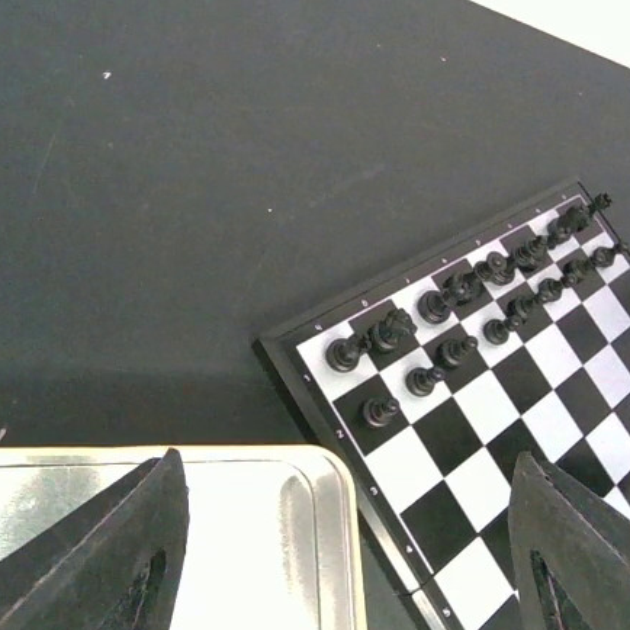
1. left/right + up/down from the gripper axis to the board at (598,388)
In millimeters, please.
You'd move 152 mm to the right and 133 mm down.
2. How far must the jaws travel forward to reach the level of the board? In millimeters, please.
The board is 222 mm ahead.
